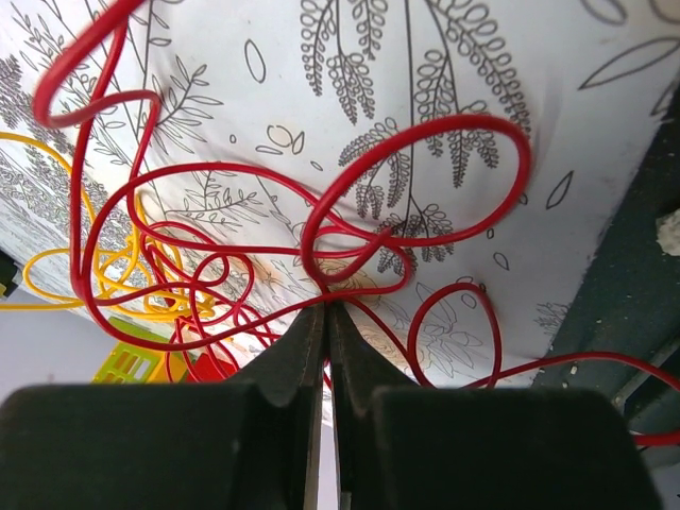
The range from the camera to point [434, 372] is 163 mm.
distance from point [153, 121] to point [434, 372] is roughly 130 mm
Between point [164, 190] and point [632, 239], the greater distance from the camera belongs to point [164, 190].
